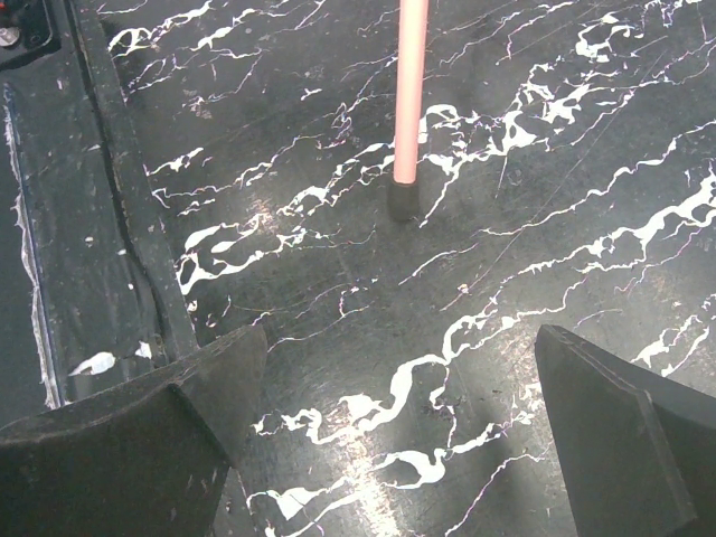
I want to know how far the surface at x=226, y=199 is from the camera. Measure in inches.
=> 13.5 inches or so.
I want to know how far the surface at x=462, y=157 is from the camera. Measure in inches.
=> 12.3 inches or so.
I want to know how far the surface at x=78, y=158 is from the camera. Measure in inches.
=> 15.2 inches or so.
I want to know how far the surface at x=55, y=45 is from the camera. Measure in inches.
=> 16.9 inches or so.
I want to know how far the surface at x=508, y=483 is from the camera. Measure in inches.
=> 9.7 inches or so.
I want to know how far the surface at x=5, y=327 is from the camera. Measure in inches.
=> 13.7 inches or so.
